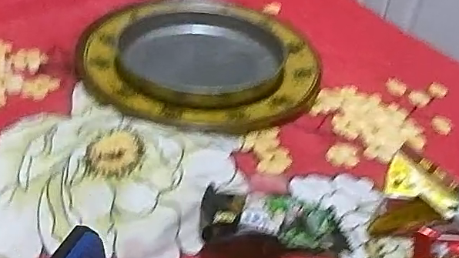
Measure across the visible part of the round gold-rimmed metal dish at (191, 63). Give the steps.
Real size ≈ 19.4 cm
Edges: (78, 51), (320, 76)
Size in pixels = √((320 - 78)² + (76 - 51)²) = 243 px
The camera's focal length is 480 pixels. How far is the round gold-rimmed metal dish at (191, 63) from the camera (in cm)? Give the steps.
Distance from the camera = focal length × real size / size in pixels = 480 × 19.4 / 243 = 38.3 cm
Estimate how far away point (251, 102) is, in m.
0.340
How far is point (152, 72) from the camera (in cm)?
35.0
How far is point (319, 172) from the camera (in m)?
0.302
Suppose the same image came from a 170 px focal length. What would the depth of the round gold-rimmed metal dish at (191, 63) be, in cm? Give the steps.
Distance from the camera = focal length × real size / size in pixels = 170 × 19.4 / 243 = 13.6 cm
